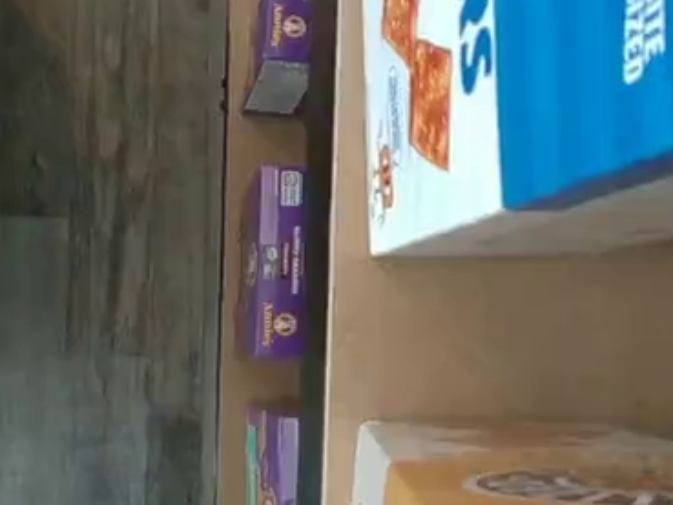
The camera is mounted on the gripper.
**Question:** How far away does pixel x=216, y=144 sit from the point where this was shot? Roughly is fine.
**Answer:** 1.07 m

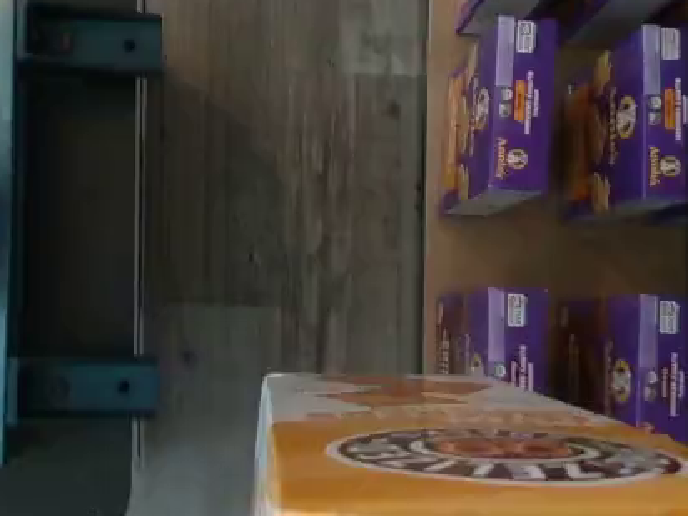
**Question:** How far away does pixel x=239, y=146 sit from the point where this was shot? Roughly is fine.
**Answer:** 1.06 m

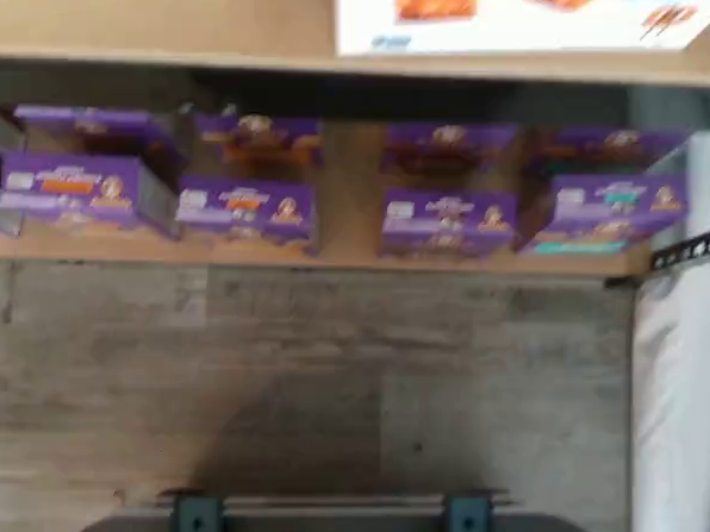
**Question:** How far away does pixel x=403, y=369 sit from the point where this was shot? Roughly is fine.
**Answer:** 1.00 m

